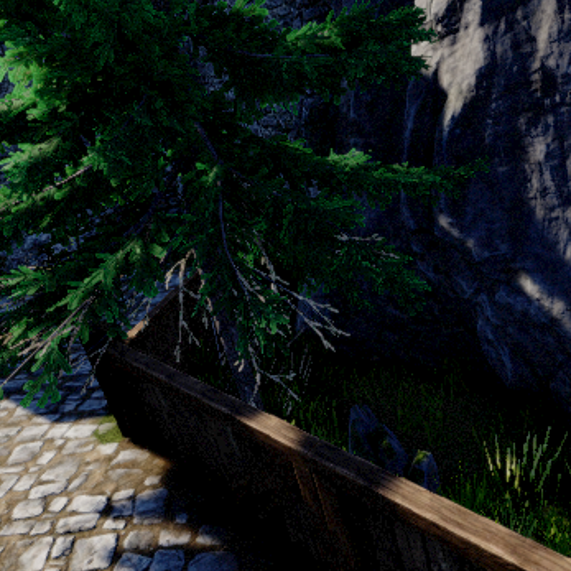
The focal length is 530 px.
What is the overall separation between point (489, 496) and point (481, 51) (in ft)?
17.8

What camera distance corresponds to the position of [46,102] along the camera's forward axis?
13.6 ft

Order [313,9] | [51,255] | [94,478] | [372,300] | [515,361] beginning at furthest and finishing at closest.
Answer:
1. [51,255]
2. [313,9]
3. [372,300]
4. [515,361]
5. [94,478]

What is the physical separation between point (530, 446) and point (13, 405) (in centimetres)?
685

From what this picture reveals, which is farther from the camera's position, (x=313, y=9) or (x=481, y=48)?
(x=313, y=9)

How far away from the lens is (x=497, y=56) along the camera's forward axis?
6335 millimetres

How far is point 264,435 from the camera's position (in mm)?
3831

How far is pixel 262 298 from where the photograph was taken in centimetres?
340

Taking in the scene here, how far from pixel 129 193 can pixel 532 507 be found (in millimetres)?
5873

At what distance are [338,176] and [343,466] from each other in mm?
3255

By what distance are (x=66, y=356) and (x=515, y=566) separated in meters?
3.55

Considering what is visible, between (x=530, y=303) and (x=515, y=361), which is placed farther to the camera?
(x=515, y=361)

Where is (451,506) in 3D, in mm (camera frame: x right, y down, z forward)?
(881, 1141, 2909)

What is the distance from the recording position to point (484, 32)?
6384 millimetres

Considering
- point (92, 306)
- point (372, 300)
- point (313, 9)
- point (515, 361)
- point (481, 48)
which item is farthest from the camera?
point (313, 9)

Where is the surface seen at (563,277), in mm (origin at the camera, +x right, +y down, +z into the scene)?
(3327, -131, 6250)

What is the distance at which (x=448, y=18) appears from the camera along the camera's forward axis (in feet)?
21.9

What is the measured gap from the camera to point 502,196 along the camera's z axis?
6.51m

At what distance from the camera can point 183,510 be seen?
5081mm

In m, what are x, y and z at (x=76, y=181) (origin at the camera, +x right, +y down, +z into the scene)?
(-2.22, -1.13, 5.56)

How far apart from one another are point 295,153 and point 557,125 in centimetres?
321

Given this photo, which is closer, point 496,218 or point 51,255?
point 496,218

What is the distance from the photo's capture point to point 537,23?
240 inches
